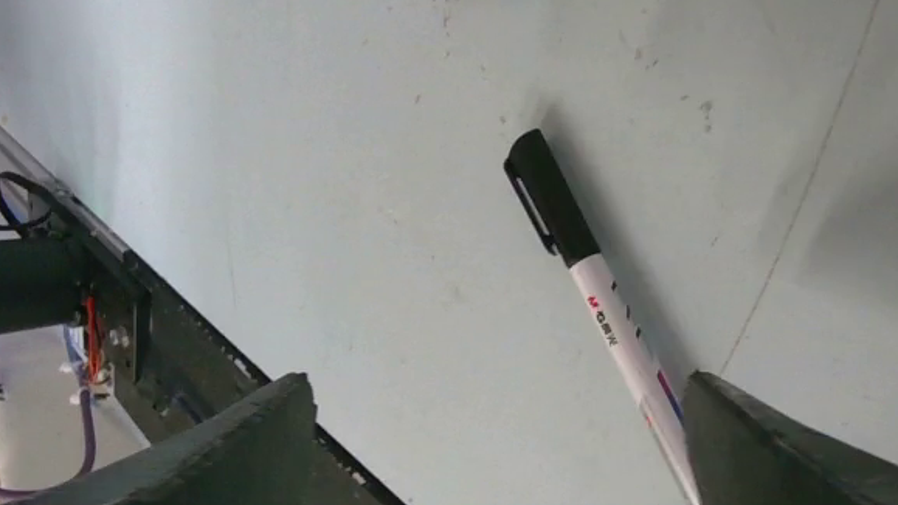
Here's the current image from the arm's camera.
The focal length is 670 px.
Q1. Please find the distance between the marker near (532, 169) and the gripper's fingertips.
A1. approx 7.6 centimetres

